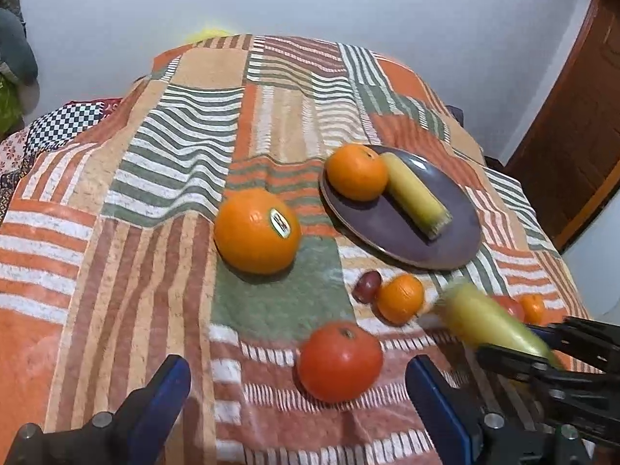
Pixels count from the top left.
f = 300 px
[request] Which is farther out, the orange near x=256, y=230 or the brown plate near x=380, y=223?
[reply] brown plate
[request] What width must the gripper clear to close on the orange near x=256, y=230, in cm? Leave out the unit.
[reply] 6
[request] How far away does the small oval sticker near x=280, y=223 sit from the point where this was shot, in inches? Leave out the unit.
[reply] 8
